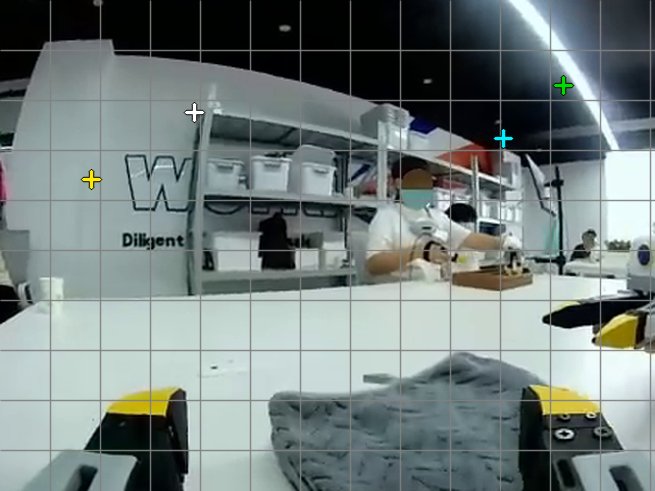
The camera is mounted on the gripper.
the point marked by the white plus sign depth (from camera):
2.46 m
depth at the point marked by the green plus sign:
2.64 m
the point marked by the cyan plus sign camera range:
4.26 m
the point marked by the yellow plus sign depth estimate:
1.97 m
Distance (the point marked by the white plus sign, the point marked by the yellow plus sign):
1.07 m
